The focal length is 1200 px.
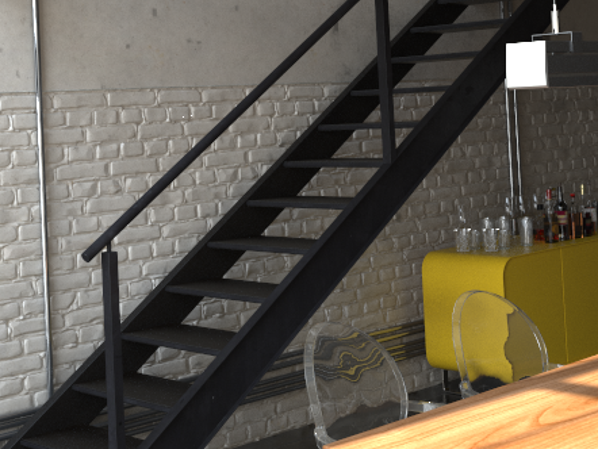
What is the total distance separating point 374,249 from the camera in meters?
6.55

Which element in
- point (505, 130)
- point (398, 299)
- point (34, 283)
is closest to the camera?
point (34, 283)

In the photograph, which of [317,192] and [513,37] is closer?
[513,37]

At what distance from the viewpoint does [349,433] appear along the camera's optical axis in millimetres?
3633

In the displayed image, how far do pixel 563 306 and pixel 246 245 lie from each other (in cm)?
221

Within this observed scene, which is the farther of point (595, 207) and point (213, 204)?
point (595, 207)

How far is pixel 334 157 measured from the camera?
20.8 feet

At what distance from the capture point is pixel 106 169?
5329 millimetres

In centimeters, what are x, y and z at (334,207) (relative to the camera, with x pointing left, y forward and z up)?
(-15, 520, 7)

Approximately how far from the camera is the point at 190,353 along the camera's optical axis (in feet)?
18.7

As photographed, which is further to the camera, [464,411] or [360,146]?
[360,146]

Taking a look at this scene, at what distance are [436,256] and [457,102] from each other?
1.28 m

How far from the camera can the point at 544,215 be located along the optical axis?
6.78m

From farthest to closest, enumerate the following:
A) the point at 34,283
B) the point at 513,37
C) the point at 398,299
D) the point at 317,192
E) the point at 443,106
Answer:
the point at 398,299
the point at 317,192
the point at 513,37
the point at 443,106
the point at 34,283

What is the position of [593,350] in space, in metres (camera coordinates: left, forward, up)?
(-1.65, 6.87, -0.70)

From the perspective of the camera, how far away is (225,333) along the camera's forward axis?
16.5 ft

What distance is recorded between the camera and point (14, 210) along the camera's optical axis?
5031 millimetres

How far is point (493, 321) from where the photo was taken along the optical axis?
4.15 metres

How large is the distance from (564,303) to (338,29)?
1957 mm

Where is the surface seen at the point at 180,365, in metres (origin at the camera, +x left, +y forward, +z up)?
(0.54, 5.67, -0.64)

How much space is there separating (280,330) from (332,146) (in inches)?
55.8

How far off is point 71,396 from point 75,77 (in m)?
1.34

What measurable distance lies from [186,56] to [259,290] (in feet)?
4.09
